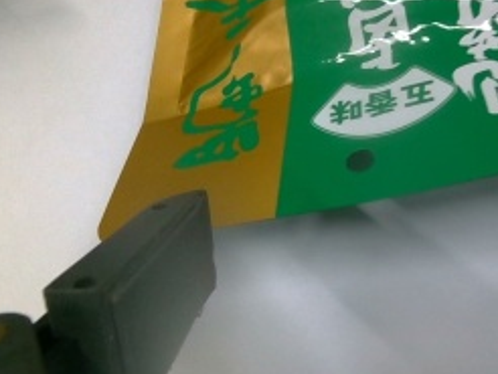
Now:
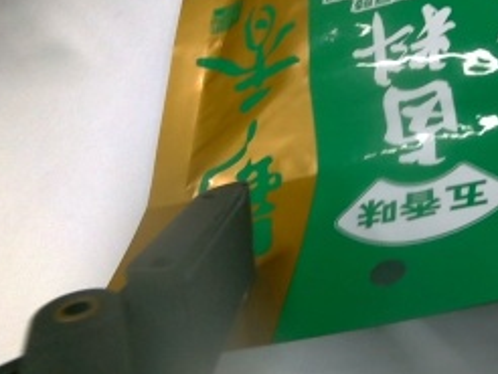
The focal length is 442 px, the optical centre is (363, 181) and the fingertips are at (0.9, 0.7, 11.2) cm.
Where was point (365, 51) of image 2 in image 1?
out of view
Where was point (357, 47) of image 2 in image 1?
out of view
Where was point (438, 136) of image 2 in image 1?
[393, 45]
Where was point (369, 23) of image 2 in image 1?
out of view
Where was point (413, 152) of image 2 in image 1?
[374, 59]
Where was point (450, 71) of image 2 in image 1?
out of view
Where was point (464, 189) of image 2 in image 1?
[415, 88]
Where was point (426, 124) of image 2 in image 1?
[384, 37]
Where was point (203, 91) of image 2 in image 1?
[192, 27]
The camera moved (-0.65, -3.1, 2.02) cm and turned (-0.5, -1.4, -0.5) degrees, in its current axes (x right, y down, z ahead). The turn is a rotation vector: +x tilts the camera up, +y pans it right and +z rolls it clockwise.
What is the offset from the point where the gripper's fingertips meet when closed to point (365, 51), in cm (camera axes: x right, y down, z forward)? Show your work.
In image 1: out of view, so can't triangulate
Depth by eye: about 12.8 cm
Right of the camera = (x - centre x) * depth / focal length = (365 - 363) * 12.8 / 442 = 0.1 cm
Down from the camera = (y - centre y) * depth / focal length = (51 - 181) * 12.8 / 442 = -3.8 cm
From the fingertips = (right, down, depth) - fingertips = (0.1, -3.8, 12.8) - (0.9, 0.7, 11.2) = (-0.8, -4.5, 1.6) cm
If I closed now, would that point be between the fingertips? no
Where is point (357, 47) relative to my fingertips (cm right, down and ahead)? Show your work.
In image 1: out of view, so can't triangulate
Depth by eye: about 13.0 cm
Right of the camera = (x - centre x) * depth / focal length = (357 - 363) * 13.0 / 442 = -0.2 cm
Down from the camera = (y - centre y) * depth / focal length = (47 - 181) * 13.0 / 442 = -3.9 cm
From the fingertips = (right, down, depth) - fingertips = (-0.2, -3.9, 13.0) - (0.9, 0.7, 11.2) = (-1.1, -4.6, 1.8) cm
If I closed now, would that point be between the fingertips? no
